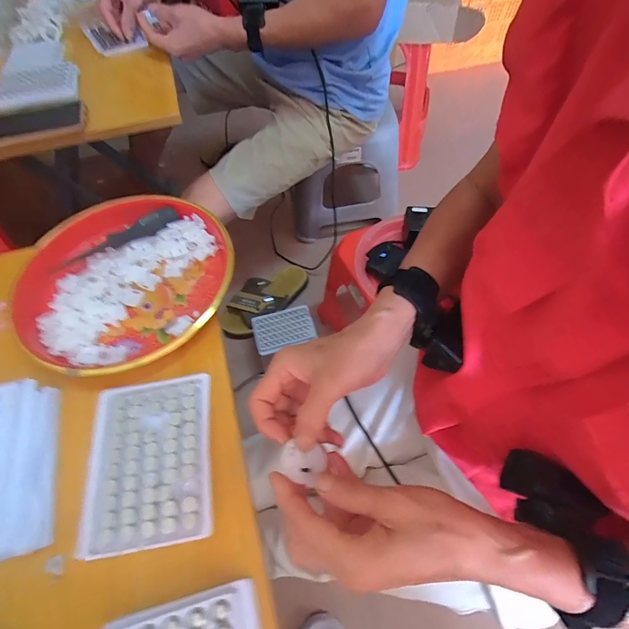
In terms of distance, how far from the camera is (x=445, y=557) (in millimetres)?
194

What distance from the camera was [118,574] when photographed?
26.1 cm

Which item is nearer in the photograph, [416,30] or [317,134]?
[317,134]

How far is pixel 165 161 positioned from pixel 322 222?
1.922ft

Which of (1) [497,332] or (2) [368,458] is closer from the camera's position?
(1) [497,332]

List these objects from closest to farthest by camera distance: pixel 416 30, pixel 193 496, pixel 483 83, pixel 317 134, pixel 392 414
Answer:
pixel 193 496
pixel 392 414
pixel 317 134
pixel 416 30
pixel 483 83

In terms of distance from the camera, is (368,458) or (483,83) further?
(483,83)

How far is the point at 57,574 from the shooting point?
10.28 inches

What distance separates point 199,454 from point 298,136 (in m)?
0.639

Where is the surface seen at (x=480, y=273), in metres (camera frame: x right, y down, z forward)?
(0.123, -0.030, 0.270)

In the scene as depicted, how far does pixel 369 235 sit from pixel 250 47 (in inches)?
14.64

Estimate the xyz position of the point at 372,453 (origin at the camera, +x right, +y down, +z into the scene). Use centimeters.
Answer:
(7.0, 16.8, 43.3)

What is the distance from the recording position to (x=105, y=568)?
10.33 inches

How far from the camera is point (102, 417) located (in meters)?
0.313

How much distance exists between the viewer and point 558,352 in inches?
8.91

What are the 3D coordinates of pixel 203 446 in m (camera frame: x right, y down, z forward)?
(-0.091, 0.109, 0.299)

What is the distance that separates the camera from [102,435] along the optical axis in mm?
304

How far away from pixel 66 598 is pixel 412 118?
1273 millimetres

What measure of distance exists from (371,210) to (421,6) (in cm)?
45.7

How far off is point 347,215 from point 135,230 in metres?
0.699

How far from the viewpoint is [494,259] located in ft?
0.838

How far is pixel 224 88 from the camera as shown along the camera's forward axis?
820 millimetres

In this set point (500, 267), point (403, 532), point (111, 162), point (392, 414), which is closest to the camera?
point (403, 532)
